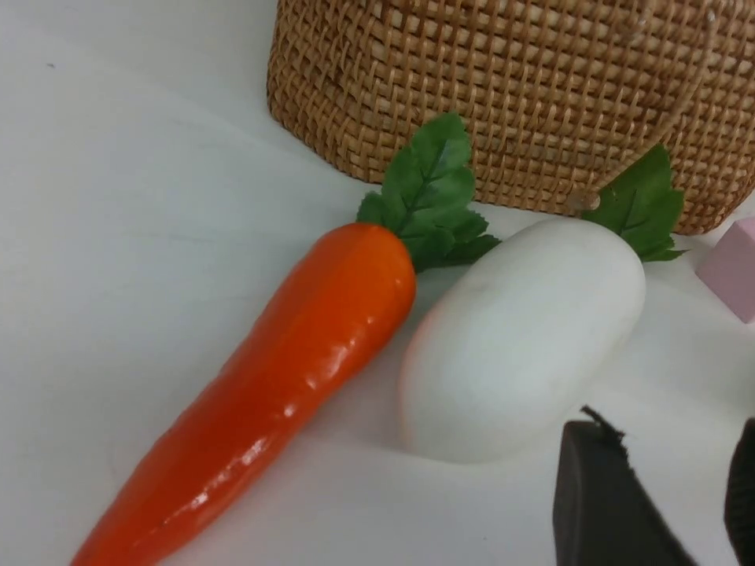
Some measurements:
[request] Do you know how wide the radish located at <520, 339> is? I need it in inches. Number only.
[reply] 2.1
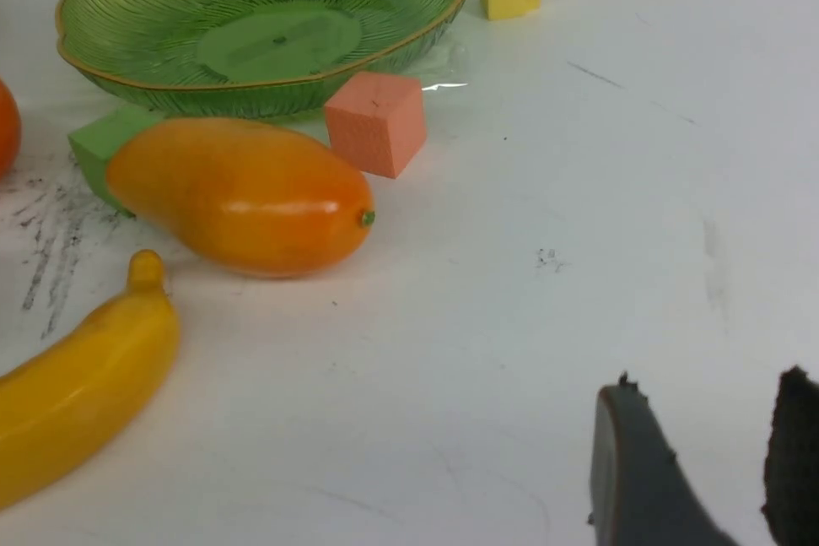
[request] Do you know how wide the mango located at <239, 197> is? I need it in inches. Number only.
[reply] 2.4
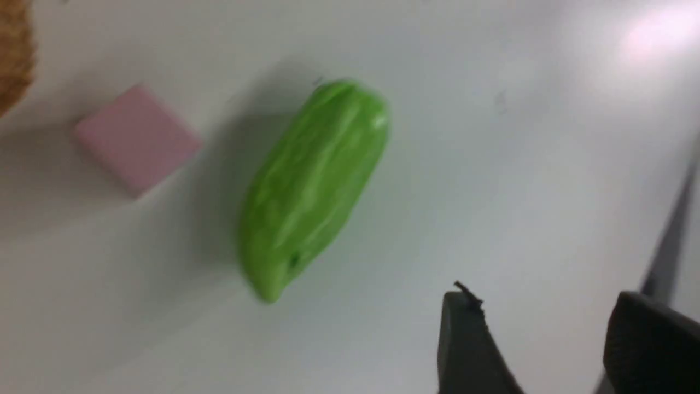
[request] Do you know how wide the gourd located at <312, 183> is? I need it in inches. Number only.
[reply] 1.9
